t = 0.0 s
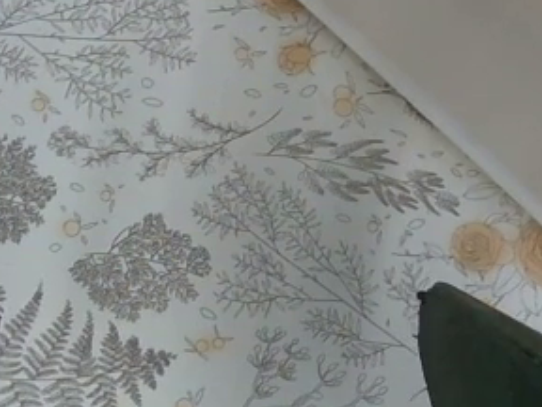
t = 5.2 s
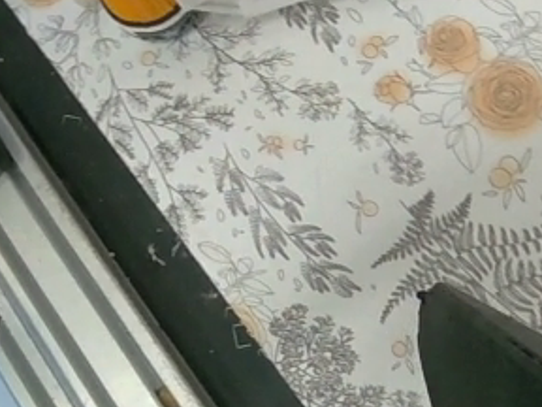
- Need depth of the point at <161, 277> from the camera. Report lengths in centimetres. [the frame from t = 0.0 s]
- 39.6 centimeters
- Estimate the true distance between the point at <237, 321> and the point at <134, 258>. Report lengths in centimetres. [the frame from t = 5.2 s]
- 7.5 centimeters
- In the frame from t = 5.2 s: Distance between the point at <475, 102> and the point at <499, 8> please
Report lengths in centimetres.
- 5.3 centimeters
